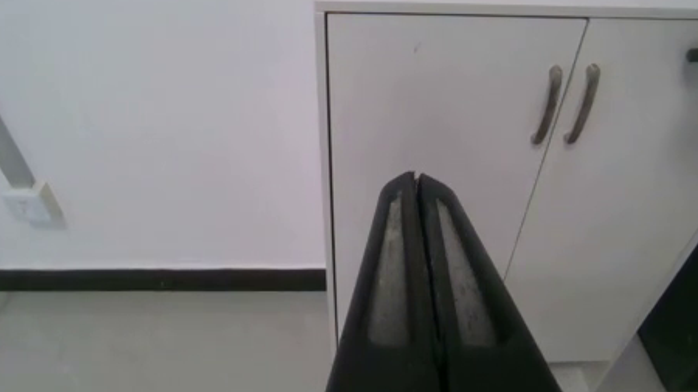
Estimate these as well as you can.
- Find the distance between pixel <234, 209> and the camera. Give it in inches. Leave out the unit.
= 37.8
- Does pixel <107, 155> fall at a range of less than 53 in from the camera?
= yep
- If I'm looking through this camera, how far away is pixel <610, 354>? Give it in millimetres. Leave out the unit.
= 833
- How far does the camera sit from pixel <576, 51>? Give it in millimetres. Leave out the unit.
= 471
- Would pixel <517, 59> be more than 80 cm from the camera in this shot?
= nope
